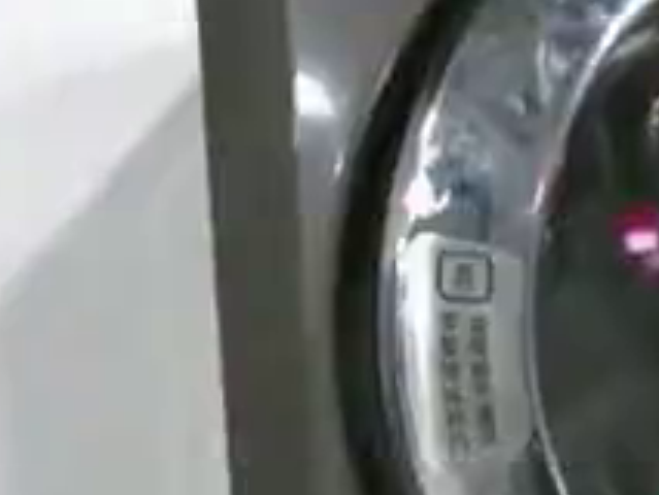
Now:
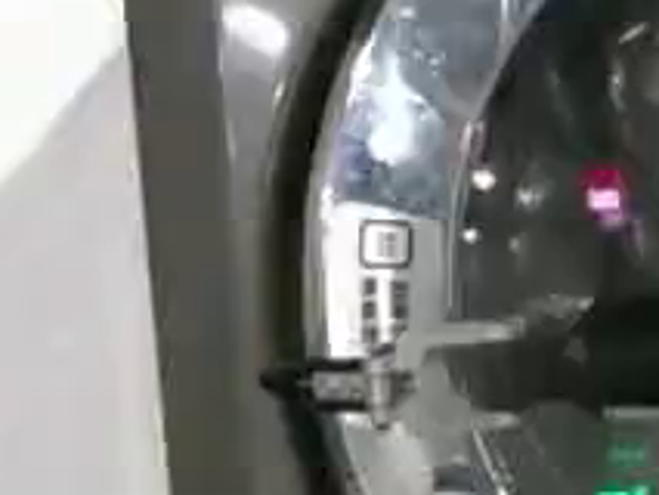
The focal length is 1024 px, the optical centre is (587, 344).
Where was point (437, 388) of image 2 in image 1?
[516, 423]
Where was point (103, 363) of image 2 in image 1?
[149, 415]
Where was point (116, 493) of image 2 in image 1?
out of view
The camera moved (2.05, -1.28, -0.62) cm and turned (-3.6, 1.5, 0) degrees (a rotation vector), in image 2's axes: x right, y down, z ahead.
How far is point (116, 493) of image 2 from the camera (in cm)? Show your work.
Match in image 1: out of view, so can't triangulate
Depth: about 117.4 cm
